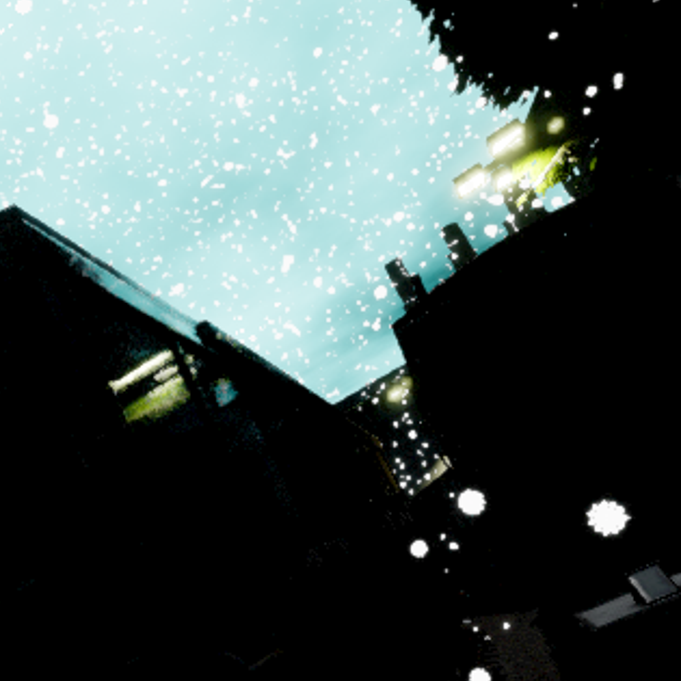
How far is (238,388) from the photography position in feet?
19.0

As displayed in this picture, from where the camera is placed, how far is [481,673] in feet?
13.1

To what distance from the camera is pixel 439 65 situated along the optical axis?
608cm

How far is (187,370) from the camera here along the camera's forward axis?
4.55m

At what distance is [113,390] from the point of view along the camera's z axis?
3224 millimetres

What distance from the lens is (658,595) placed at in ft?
19.0

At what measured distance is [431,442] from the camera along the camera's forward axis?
54143 mm

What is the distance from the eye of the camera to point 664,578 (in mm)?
5907
